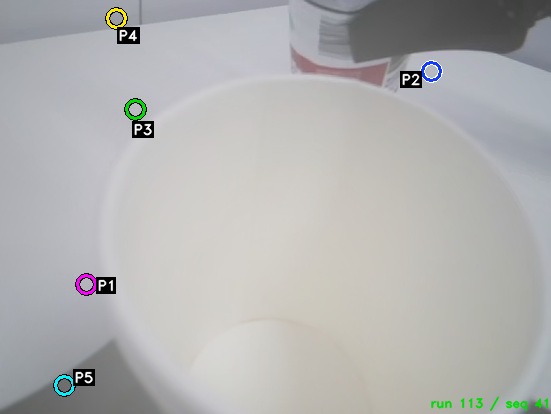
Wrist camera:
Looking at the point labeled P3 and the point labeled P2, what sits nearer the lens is the point labeled P3.
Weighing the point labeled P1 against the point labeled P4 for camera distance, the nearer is the point labeled P1.
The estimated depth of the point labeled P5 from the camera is 7.2 cm.
